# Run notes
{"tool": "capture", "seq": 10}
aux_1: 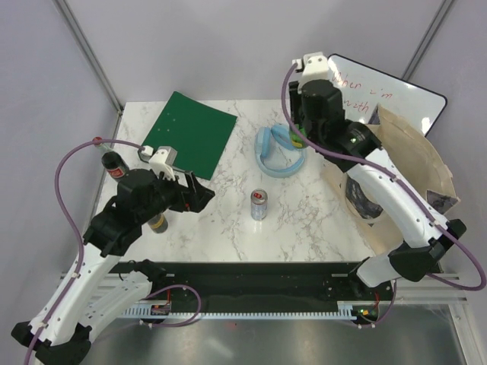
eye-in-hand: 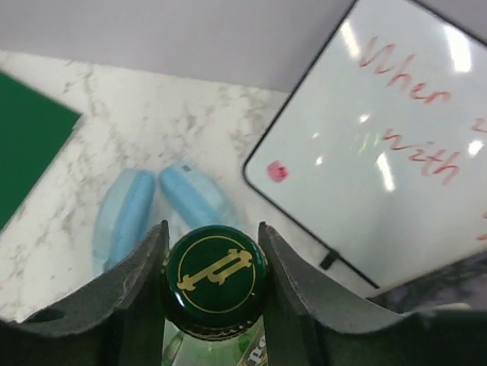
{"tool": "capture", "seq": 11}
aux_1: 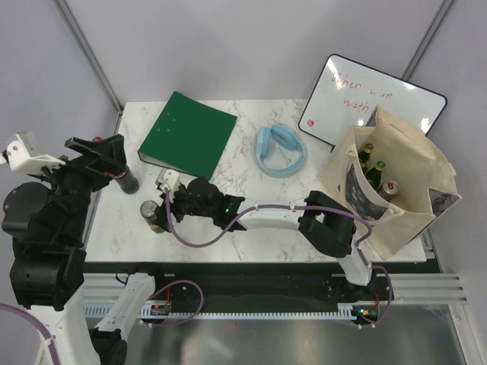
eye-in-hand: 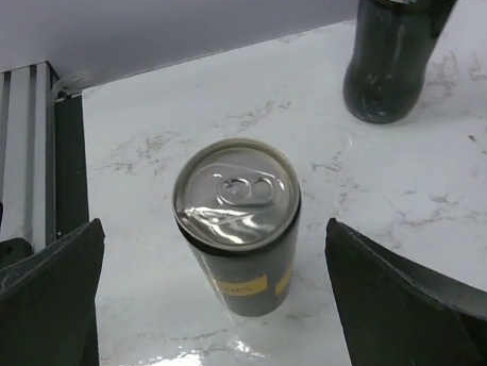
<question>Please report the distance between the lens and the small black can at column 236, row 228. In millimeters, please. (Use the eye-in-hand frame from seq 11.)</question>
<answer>173mm</answer>
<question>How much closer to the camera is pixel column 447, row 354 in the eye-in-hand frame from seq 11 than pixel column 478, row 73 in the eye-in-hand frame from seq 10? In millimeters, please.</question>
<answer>378mm</answer>
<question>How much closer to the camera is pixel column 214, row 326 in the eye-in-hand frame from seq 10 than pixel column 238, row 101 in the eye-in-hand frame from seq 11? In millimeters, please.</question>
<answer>287mm</answer>
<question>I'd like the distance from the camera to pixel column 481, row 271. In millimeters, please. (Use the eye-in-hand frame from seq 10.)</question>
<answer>353mm</answer>
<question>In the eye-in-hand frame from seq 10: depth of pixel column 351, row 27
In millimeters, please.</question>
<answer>488mm</answer>
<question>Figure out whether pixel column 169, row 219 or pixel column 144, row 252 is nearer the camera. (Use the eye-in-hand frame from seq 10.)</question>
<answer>Pixel column 144, row 252</answer>
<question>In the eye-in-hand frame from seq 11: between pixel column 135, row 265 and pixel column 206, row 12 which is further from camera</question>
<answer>Pixel column 206, row 12</answer>
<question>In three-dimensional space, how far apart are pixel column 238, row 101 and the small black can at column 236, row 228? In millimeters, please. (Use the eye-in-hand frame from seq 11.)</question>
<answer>243mm</answer>
